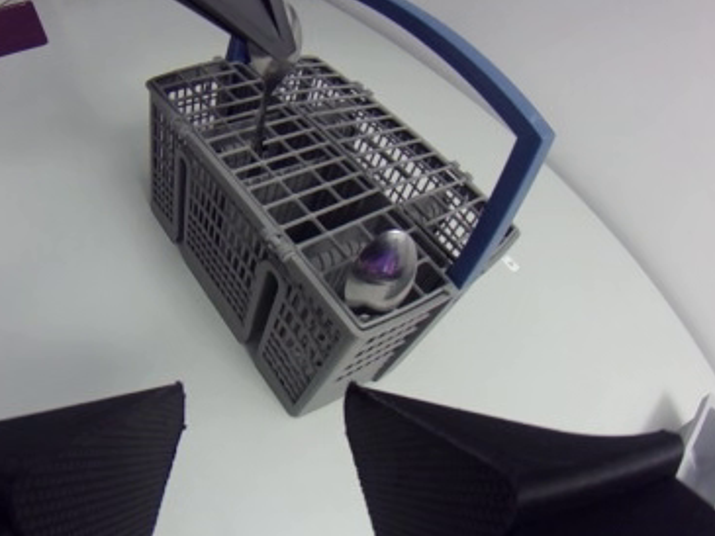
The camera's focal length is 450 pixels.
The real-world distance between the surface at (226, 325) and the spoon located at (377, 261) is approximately one hundred fifty-three millimetres.
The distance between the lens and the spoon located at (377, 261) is one hundred eighty-five millimetres.
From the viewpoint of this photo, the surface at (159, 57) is four hundred ninety-three millimetres away.
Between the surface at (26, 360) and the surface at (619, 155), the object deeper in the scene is the surface at (619, 155).
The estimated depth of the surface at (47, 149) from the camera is three hundred thirty-eight millimetres.
